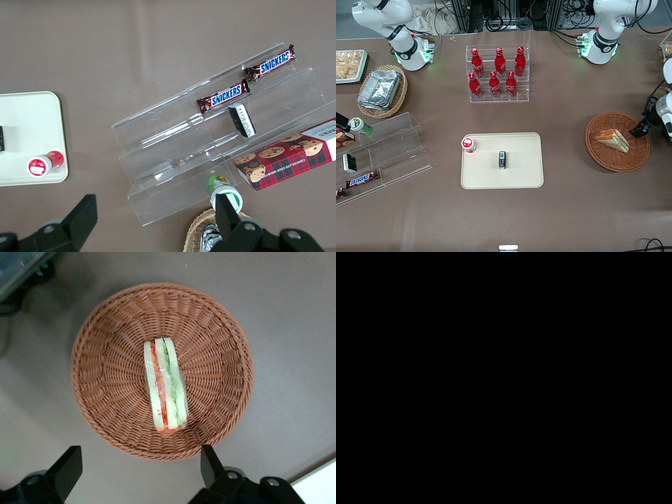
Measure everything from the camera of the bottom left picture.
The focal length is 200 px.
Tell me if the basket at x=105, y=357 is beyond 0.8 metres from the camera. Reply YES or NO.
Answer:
NO
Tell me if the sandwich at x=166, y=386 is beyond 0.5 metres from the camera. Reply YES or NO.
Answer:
NO
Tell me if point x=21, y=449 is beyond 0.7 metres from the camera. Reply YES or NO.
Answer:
NO
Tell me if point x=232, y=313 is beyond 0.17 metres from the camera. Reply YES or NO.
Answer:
YES
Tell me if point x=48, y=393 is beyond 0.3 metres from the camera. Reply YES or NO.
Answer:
YES
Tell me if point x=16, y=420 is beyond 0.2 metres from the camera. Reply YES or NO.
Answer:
YES
